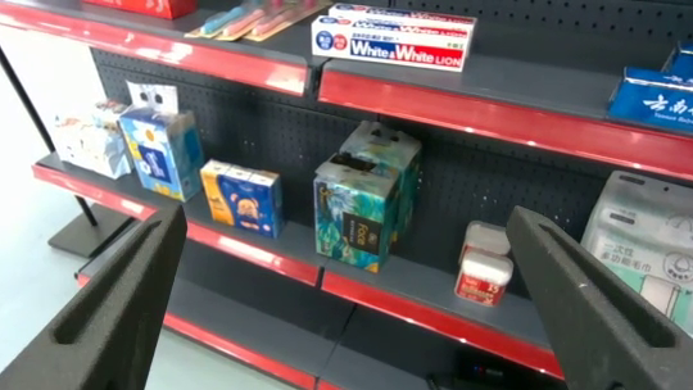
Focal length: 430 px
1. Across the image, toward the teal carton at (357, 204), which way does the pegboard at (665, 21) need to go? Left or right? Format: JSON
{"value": "left"}
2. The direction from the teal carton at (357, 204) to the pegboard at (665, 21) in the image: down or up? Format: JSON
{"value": "up"}
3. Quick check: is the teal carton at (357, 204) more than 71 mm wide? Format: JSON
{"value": true}
